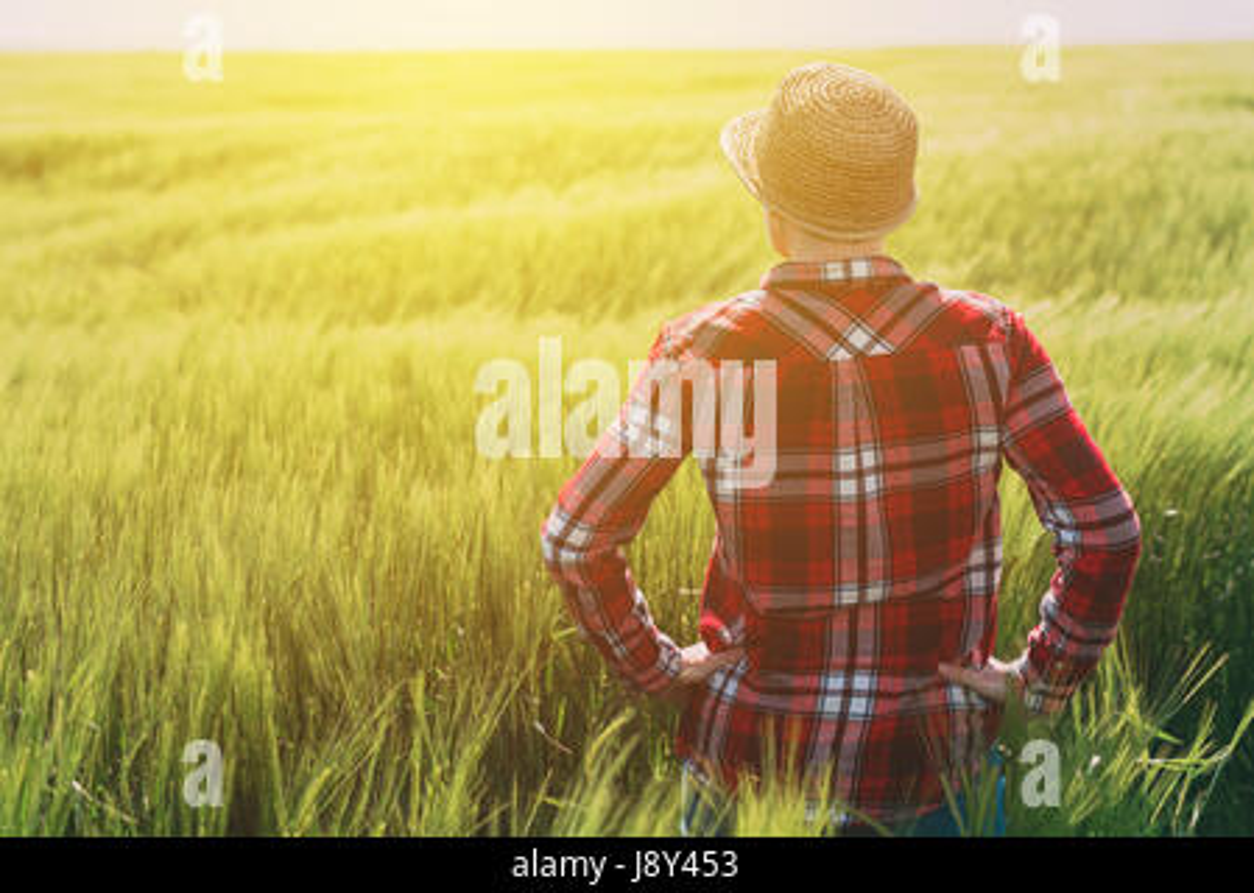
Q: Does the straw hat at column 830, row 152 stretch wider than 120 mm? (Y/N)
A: Y
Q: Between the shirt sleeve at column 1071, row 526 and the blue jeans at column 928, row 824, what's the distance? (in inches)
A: 16.4
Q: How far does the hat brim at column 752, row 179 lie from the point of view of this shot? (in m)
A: 2.069
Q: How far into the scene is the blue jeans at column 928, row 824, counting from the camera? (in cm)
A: 216.0
